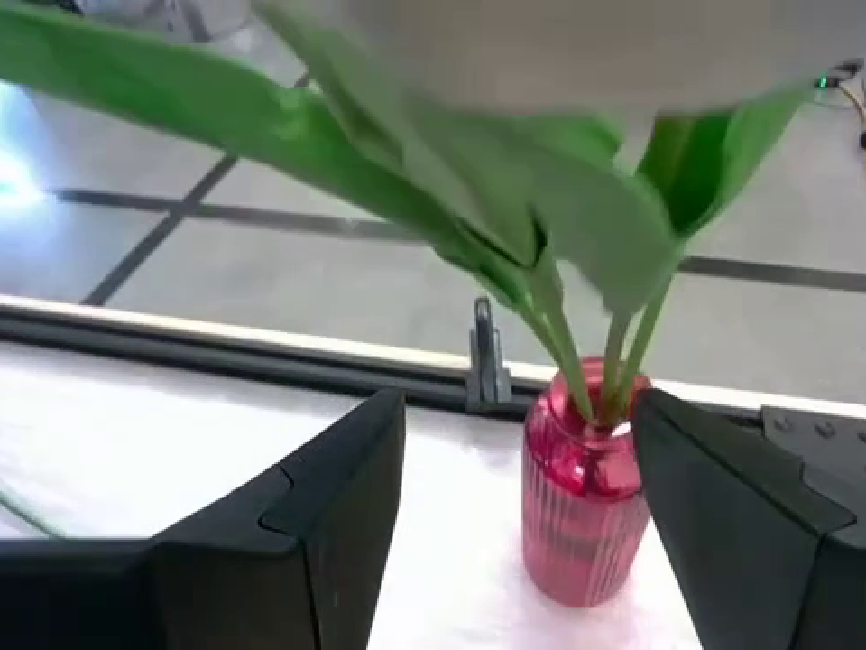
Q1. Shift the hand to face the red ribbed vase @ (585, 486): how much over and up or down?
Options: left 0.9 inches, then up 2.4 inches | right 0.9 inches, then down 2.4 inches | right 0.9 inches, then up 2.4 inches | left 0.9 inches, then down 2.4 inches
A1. right 0.9 inches, then down 2.4 inches

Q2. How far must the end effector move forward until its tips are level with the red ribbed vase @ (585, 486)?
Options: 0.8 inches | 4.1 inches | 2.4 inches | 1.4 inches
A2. 2.4 inches

